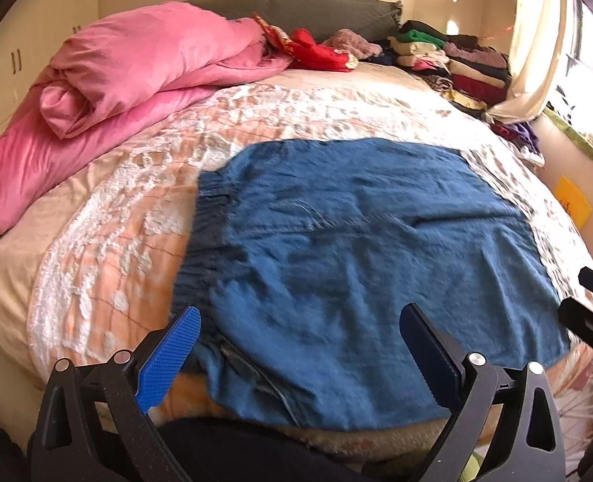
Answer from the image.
**At what distance from the camera does the spot at [476, 233] appear?
[A] 11.4 cm
[B] 23.3 cm**
B

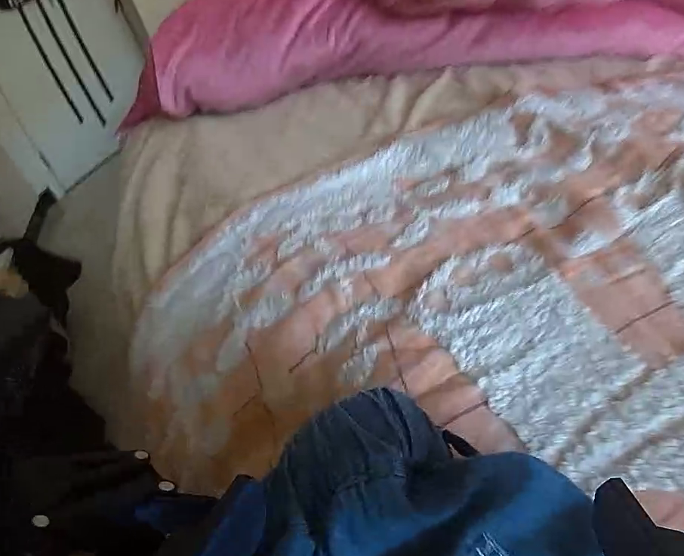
**At what distance from the camera does the spot at [409, 534] appear?
[A] 5.4 cm
[B] 10.6 cm**
B

